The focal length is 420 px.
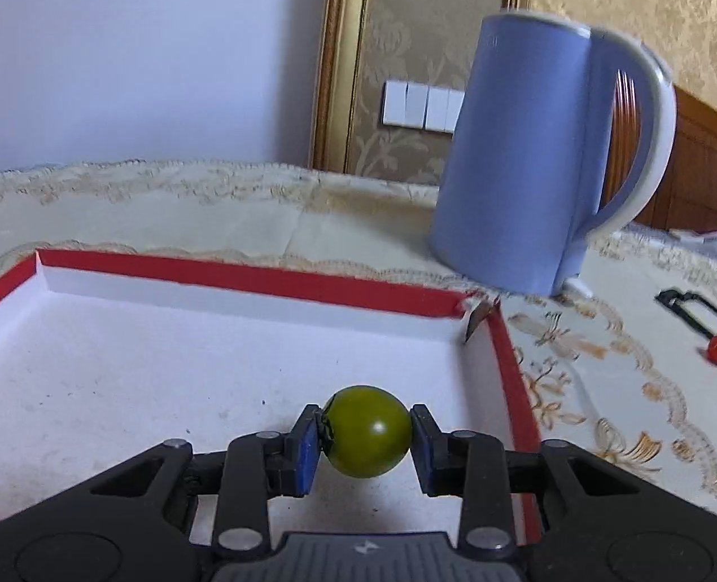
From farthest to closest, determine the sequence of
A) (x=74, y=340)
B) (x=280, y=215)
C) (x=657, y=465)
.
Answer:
(x=280, y=215), (x=74, y=340), (x=657, y=465)

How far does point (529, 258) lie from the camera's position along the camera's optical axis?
0.319 m

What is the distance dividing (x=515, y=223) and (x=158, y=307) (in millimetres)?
265

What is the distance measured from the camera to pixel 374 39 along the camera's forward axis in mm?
715

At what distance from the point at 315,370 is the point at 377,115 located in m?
0.694

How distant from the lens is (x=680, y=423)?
0.674 ft

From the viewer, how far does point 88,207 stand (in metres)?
0.408

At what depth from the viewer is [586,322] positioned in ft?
0.995

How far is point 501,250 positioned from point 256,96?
706 millimetres

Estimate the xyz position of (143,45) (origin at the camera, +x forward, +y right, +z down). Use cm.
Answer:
(71.5, -46.4, -53.8)

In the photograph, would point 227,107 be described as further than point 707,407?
Yes

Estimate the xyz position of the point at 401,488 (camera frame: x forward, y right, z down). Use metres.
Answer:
(0.164, 0.018, 0.083)

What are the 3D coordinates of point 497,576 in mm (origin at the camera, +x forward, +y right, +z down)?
(45, 19, 38)

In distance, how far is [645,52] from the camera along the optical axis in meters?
0.211

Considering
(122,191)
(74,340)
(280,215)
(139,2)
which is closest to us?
(74,340)

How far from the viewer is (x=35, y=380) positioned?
0.181m

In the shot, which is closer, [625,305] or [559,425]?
[559,425]

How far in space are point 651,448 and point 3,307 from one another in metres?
0.417

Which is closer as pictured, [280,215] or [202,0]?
[280,215]

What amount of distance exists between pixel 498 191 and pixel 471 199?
0.026 m

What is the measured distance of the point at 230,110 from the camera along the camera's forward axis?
2.695ft

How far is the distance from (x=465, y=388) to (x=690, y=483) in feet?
0.491

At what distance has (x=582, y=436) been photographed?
0.196 meters
